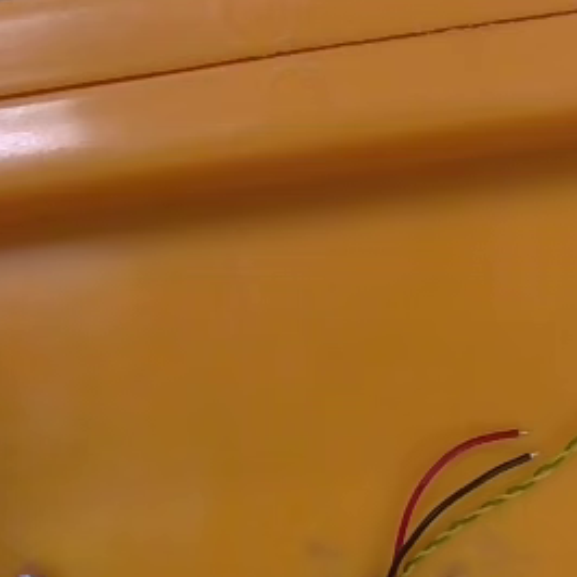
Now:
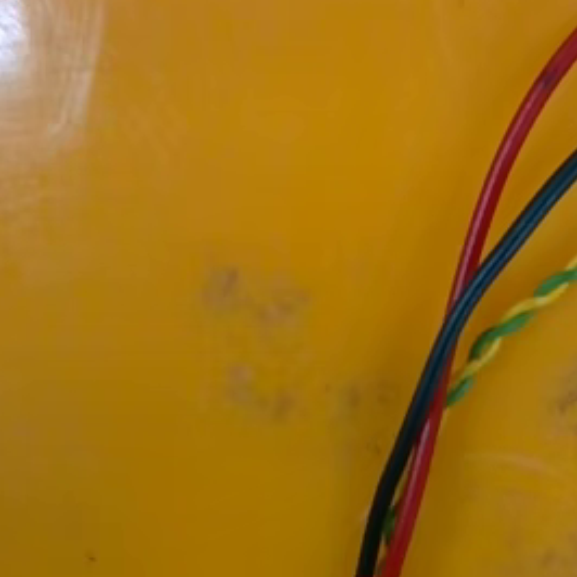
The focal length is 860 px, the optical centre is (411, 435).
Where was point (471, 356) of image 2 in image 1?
[404, 571]
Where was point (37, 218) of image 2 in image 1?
[247, 531]
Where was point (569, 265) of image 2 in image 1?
[437, 538]
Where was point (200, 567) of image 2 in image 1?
out of view
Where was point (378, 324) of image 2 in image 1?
[370, 560]
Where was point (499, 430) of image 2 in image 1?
out of view
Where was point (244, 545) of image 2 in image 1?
out of view
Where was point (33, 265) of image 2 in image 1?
[246, 546]
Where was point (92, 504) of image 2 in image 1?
out of view
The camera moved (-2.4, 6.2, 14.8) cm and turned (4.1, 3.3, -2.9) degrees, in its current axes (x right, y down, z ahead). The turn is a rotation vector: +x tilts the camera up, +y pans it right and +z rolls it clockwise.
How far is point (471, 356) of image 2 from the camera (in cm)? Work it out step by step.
Same point in image 1: (404, 571)
Lens distortion: small
With the camera's turn undone = (404, 571) rotated by (-4.1, -3.3, 2.9) degrees = (345, 633)
Shift in y = 633 - 356 = 277 px
Pixels from centre = 633 - 435 = 198 px
Depth = (focal length · move down - pixels from centre · move ahead) / shift = (860 · 6.2 - 198 · 14.8) / 277 = (5332 - 2930.4) / 277 = 2401.6 / 277 = 8.7 cm
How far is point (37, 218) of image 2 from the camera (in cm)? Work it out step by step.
Same point in image 1: (247, 531)
Lens distortion: small
With the camera's turn undone = (247, 531) rotated by (-4.1, -3.3, 2.9) degrees = (187, 586)
Shift in y = 586 - 218 = 368 px
Pixels from centre = 586 - 435 = 151 px
Depth = (focal length · move down - pixels from centre · move ahead) / shift = (860 · 6.2 - 151 · 14.8) / 368 = (5332 - 2234.8) / 368 = 3097.2 / 368 = 8.4 cm
